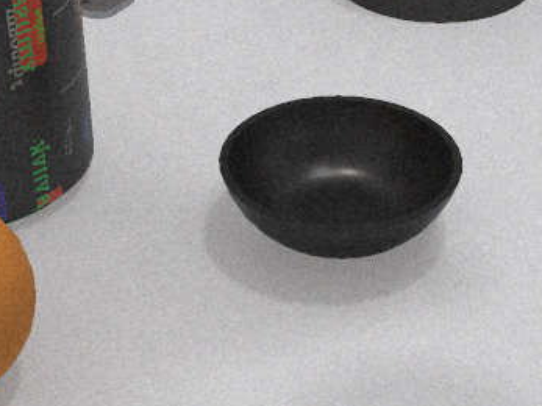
[INFO] closer to viewer the surface at (96, 19) vs the surface at (350, 117): The surface at (350, 117).
[INFO] distance camera to the surface at (55, 389): 46cm.
[INFO] the surface at (341, 256) camera depth: 49cm.
[INFO] the surface at (44, 44) range from camera: 50cm.
[INFO] the surface at (341, 256) to the surface at (350, 117) straight line: 7cm.
